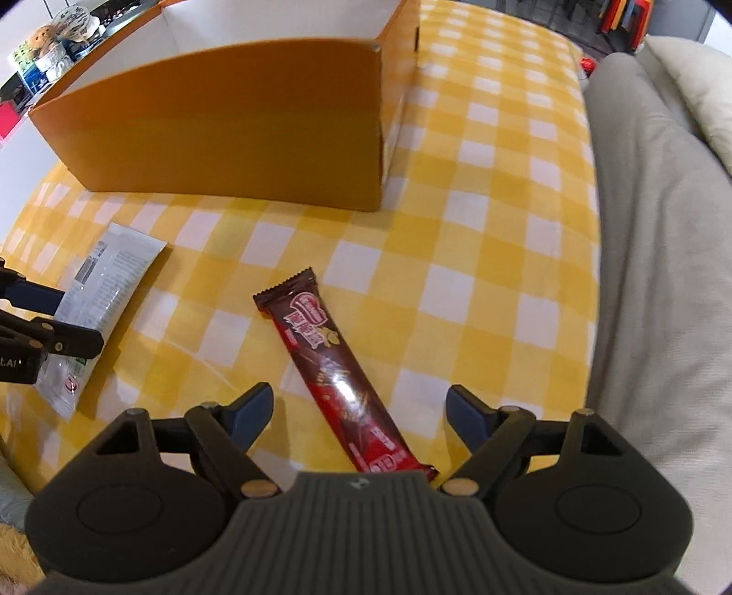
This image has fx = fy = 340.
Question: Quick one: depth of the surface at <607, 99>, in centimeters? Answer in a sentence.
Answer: In camera coordinates, the surface at <607, 99> has a depth of 44.4 cm.

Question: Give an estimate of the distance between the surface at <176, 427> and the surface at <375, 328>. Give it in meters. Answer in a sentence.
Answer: In the real scene, the surface at <176, 427> and the surface at <375, 328> are separated by 0.117 m, point to point.

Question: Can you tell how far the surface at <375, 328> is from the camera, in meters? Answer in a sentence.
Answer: The distance from the camera to the surface at <375, 328> is 0.182 m.

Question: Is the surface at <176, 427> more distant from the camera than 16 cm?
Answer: no

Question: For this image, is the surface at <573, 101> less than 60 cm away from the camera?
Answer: yes

